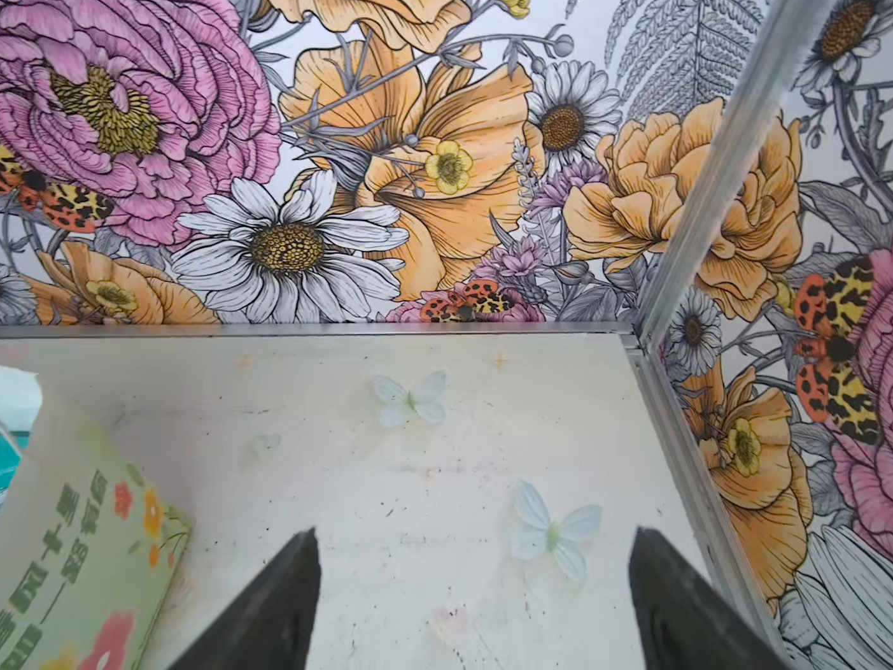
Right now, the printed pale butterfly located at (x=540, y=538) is 0.439 meters from the gripper tips.
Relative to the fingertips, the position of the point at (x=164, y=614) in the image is lower.
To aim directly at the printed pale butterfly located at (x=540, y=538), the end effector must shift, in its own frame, down.
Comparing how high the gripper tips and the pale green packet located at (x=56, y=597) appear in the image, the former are higher.
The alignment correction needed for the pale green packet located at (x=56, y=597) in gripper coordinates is 0.260 meters left and 0.181 meters down.
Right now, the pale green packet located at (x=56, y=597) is 0.333 meters from the gripper tips.
